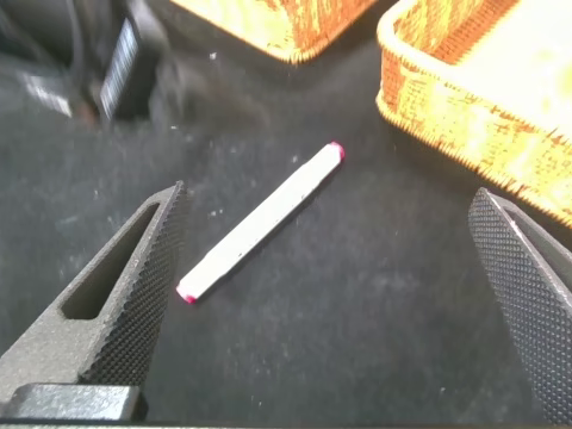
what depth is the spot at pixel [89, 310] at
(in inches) 3.6
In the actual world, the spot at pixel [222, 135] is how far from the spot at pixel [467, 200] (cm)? 19.7
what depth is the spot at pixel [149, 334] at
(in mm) 99
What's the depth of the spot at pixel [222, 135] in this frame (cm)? 32.5
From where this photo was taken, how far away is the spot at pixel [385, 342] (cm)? 22.2
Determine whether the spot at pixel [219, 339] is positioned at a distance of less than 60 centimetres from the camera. Yes
